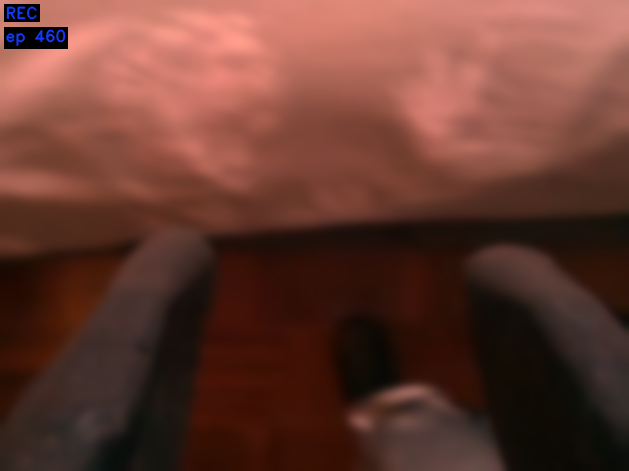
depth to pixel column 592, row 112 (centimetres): 27.1
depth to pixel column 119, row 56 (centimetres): 28.8
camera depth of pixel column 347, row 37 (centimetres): 27.9
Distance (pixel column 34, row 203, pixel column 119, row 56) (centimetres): 9.7
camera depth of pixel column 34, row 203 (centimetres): 29.9
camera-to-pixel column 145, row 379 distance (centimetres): 6.0
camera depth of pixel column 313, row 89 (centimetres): 28.1
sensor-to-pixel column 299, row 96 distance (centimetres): 28.1
